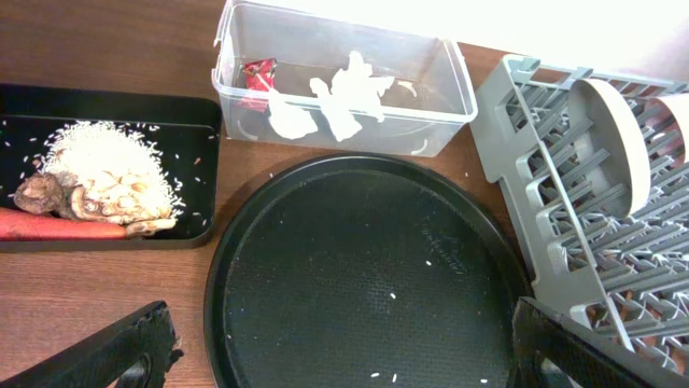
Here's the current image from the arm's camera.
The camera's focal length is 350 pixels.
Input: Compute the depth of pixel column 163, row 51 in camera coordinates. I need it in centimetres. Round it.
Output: Roughly 50 cm
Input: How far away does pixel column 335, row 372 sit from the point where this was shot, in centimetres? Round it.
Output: Roughly 34 cm
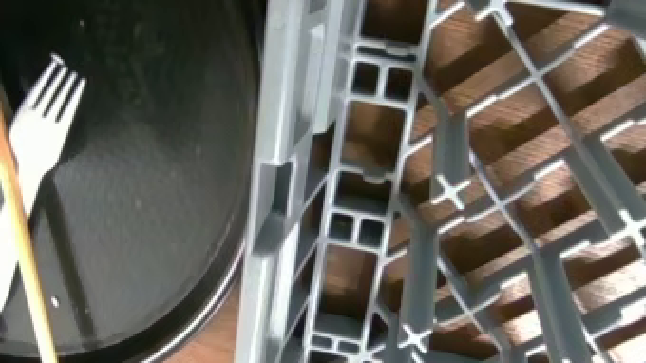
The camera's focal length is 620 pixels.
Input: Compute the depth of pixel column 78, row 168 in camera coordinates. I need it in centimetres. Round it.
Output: Roughly 31 cm
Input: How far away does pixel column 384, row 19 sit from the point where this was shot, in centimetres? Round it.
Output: Roughly 25 cm
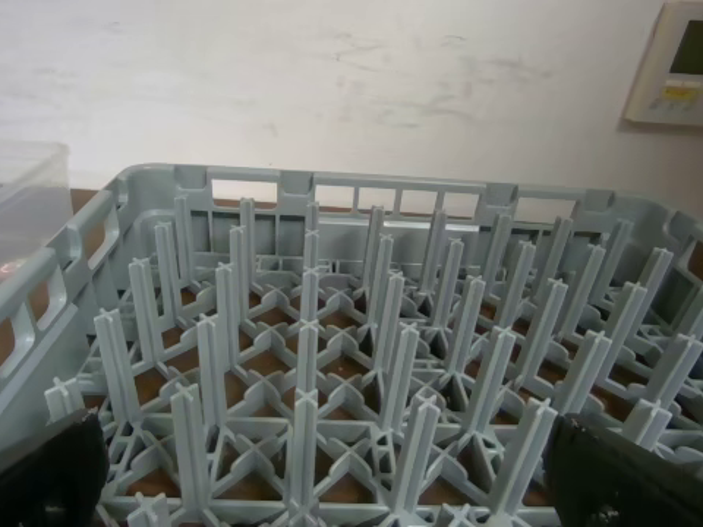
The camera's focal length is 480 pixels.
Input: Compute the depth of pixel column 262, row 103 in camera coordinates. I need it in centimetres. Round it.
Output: Roughly 57 cm
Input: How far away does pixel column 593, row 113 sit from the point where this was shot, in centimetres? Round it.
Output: Roughly 59 cm
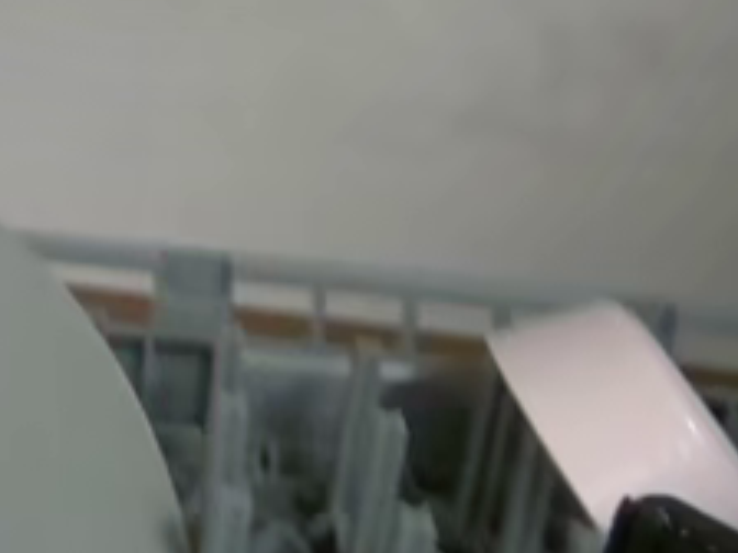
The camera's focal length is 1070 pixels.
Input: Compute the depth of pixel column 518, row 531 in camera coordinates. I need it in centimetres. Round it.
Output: Roughly 41 cm
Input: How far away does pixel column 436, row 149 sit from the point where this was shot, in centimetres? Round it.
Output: Roughly 64 cm
